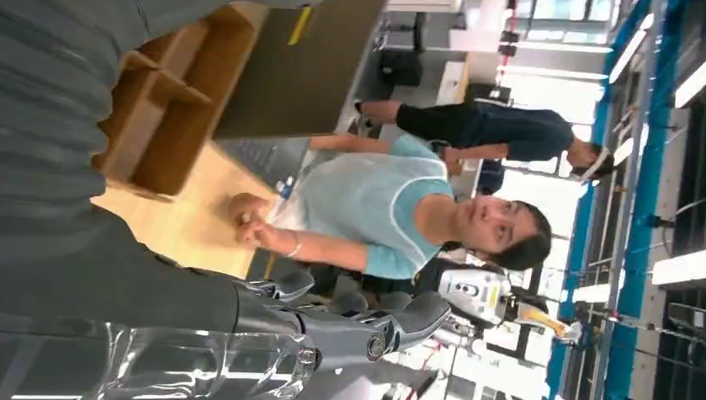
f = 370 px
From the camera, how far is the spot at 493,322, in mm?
roughly 1978 mm

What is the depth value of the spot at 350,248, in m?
roughly 0.896 m

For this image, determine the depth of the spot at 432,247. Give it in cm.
roughly 97.0 cm

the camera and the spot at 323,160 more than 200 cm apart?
no

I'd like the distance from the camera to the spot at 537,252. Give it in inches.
roughly 32.8 in

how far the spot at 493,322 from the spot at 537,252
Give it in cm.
roughly 131.5 cm

